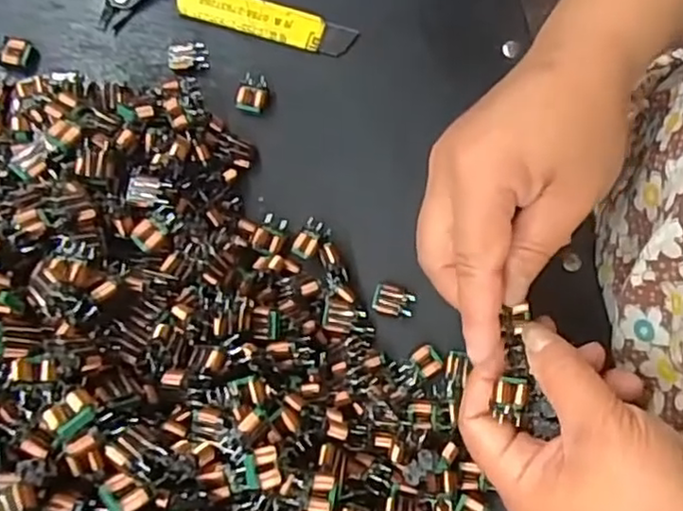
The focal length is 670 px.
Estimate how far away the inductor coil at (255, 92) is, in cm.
35.5
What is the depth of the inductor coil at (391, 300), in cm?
33.3
